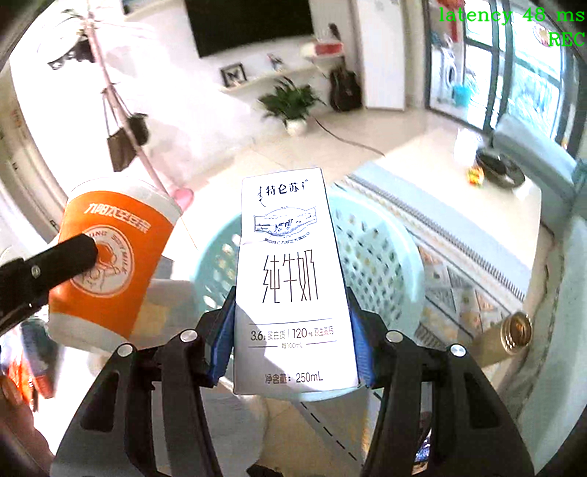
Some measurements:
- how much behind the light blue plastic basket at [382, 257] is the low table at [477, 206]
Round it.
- approximately 0.27 metres
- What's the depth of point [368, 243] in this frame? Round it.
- approximately 0.30 metres
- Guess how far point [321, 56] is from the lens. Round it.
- approximately 1.52 metres
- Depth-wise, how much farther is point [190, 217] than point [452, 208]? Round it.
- approximately 0.80 metres
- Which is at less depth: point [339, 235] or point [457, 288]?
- point [339, 235]
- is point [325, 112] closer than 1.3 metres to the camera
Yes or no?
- no
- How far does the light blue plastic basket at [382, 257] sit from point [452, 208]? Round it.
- approximately 0.48 metres
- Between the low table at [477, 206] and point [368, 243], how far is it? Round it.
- approximately 0.58 metres
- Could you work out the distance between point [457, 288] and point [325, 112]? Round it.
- approximately 2.20 metres
